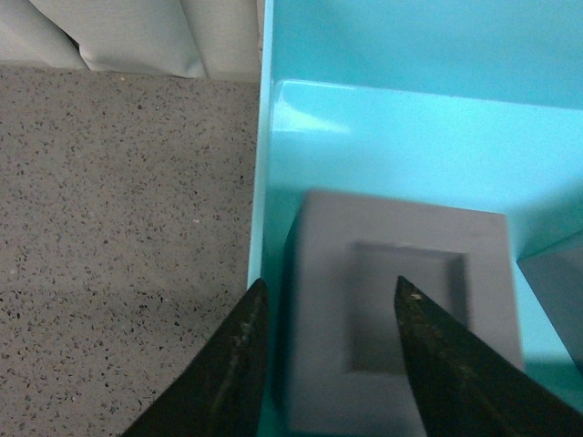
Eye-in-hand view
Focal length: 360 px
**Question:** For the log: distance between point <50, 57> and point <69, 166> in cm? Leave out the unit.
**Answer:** 7.7

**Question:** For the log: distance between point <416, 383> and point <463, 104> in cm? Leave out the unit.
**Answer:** 25.0

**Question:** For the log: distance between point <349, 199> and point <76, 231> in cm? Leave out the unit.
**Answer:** 16.6

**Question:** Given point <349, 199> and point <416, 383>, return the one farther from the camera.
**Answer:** point <349, 199>

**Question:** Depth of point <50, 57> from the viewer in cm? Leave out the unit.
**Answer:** 23.9

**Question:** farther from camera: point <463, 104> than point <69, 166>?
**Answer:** yes

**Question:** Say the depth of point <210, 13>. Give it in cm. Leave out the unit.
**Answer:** 22.2

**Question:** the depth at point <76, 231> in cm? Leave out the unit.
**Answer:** 21.6

